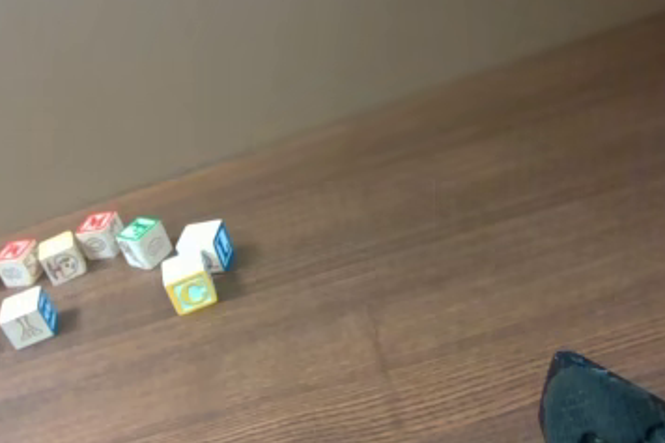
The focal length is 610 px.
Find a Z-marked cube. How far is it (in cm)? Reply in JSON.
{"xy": [28, 311], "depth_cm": 44.1}
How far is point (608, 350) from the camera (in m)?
0.293
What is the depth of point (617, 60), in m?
0.557
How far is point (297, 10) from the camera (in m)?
0.586
